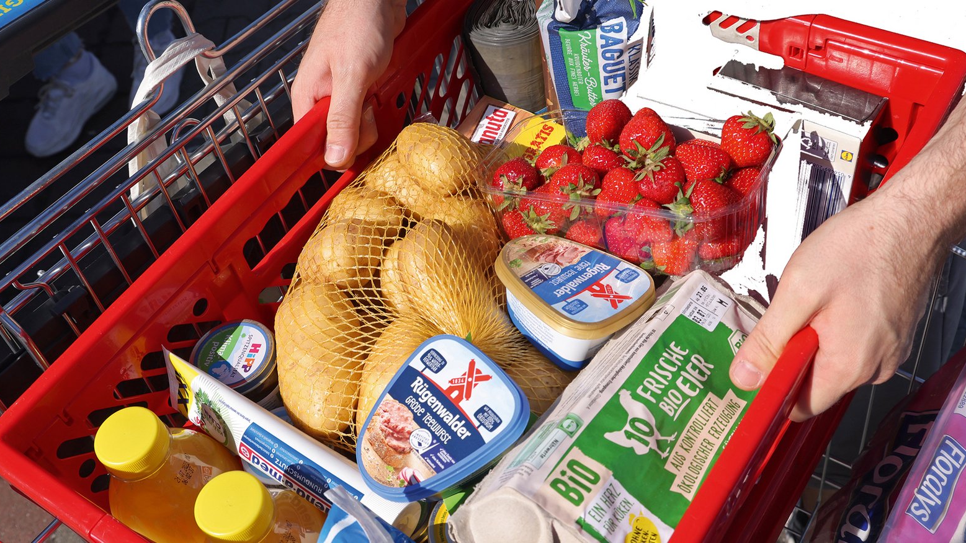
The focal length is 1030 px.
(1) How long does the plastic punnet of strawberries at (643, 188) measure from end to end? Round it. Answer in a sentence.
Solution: The length of the plastic punnet of strawberries at (643, 188) is about 0.17 m.
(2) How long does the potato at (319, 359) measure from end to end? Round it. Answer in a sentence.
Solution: The length of the potato at (319, 359) is about 0.09 m.
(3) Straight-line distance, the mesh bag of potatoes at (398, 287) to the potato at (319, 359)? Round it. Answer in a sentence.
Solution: Between the mesh bag of potatoes at (398, 287) and the potato at (319, 359), the distance is 0.07 m.
